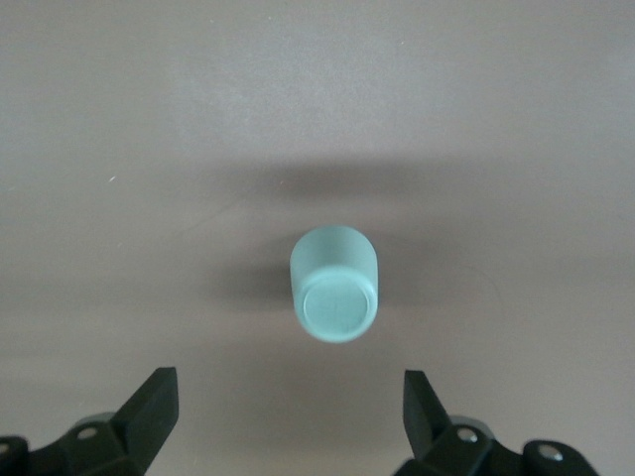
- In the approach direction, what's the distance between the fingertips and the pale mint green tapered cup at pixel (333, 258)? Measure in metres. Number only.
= 0.109
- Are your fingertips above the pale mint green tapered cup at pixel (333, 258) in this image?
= no
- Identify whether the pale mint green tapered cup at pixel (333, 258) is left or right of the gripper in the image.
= right
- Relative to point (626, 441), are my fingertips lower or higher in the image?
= higher
